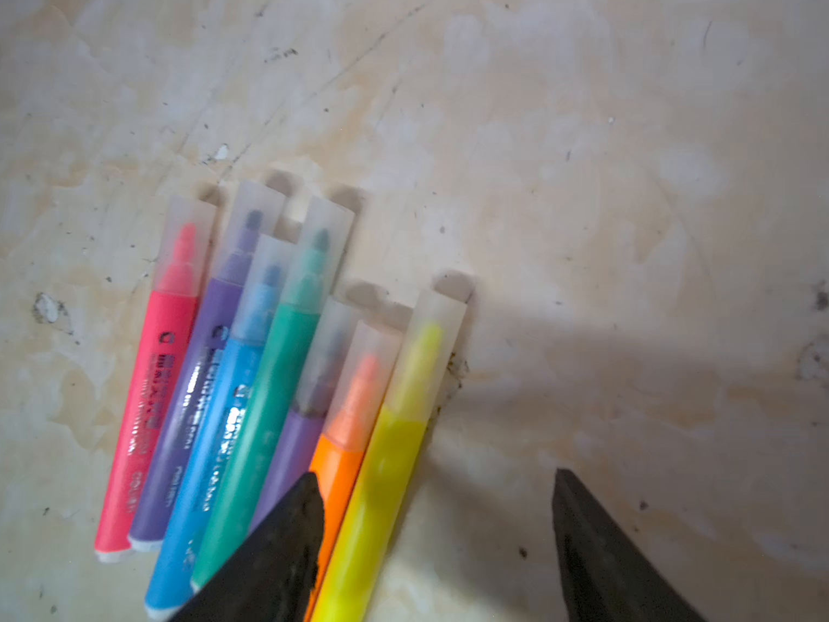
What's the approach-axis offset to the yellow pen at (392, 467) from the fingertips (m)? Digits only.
0.015
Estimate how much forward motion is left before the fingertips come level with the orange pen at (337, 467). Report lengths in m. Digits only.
0.016
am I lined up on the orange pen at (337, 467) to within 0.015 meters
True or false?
false
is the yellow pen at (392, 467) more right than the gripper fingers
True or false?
false
